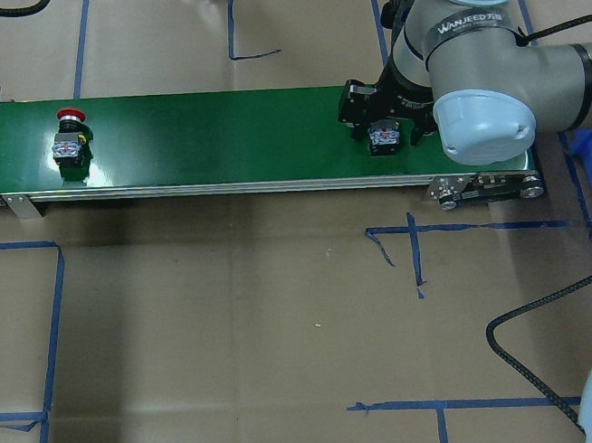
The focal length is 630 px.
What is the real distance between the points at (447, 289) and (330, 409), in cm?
22.4
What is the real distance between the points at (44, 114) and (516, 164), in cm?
64.9
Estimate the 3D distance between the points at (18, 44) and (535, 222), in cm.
84.4
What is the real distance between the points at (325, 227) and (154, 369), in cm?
30.5
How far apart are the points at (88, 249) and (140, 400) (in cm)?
22.8
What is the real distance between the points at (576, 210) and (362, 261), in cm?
30.6
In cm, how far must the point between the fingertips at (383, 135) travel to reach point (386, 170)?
5.1
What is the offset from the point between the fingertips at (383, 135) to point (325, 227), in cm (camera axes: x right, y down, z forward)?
-7.2, 12.3, 3.5
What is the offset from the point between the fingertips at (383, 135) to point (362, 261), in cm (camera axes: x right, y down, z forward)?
-2.5, 17.0, 1.3
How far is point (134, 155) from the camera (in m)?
0.869
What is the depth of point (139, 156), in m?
0.868
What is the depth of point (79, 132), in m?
0.864
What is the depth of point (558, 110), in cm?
52.8
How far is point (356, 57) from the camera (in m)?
1.000
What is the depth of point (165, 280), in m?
0.863
